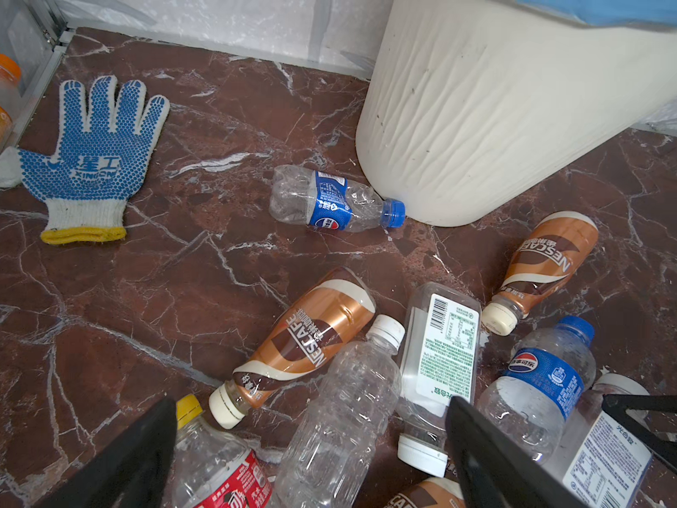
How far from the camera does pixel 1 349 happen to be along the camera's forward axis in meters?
0.224

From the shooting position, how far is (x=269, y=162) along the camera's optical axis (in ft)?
1.180

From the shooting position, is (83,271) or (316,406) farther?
(83,271)

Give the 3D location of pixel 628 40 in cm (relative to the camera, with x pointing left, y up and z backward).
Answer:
(-15.5, 10.7, -17.0)

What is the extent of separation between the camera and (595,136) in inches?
9.57

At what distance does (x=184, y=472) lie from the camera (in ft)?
0.645

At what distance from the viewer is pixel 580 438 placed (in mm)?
290

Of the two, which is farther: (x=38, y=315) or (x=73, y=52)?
(x=73, y=52)

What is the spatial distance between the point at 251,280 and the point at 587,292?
0.433 metres

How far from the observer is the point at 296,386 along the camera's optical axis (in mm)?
277

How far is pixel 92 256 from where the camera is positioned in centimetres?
26.9

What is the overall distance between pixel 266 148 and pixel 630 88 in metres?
0.325

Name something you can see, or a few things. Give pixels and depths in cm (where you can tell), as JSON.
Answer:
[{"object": "clear unlabelled bottle", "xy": [340, 418]}, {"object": "red-labelled bottle", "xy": [222, 466], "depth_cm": 19.6}]

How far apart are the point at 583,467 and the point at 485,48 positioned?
1.117 feet

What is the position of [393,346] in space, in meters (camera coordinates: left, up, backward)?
(-0.049, -0.080, -0.272)

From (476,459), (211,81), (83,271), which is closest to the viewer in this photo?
(476,459)

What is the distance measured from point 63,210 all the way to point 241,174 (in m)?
0.188

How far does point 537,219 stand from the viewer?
43.5 centimetres
